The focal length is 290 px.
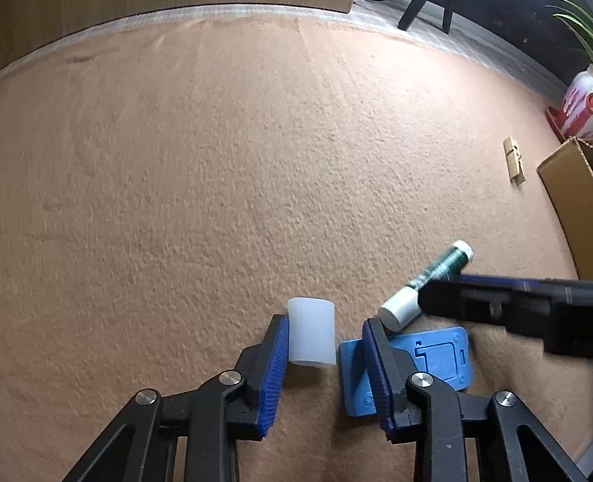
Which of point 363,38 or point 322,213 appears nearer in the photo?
point 322,213

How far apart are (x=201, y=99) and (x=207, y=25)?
5.15 inches

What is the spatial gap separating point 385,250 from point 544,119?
1.591ft

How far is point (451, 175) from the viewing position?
192 mm

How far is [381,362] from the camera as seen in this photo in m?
0.082

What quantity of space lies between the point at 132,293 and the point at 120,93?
15.8cm

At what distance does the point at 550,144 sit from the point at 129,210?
52.4cm

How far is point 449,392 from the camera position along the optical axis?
6.3cm

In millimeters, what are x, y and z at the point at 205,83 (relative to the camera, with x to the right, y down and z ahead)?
(-71, -118, 184)

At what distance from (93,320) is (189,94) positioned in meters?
0.159

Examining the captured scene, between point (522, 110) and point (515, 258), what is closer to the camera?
point (515, 258)

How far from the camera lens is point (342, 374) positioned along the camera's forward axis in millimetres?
127

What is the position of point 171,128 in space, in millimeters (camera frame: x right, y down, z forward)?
(-83, -73, 164)

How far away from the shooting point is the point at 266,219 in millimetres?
152

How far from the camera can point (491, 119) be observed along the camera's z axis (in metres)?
0.258

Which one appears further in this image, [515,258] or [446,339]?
[515,258]

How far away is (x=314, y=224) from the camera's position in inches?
6.11

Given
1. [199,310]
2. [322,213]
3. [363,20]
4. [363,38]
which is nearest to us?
[199,310]

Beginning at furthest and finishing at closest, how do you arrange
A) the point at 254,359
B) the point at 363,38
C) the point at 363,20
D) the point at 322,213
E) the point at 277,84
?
the point at 363,20, the point at 363,38, the point at 277,84, the point at 322,213, the point at 254,359

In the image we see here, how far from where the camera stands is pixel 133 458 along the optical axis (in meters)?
0.043

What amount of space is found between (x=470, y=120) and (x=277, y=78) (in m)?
0.198

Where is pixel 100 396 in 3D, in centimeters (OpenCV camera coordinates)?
(-9.9, 7.5, 10.1)

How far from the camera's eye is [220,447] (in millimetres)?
50
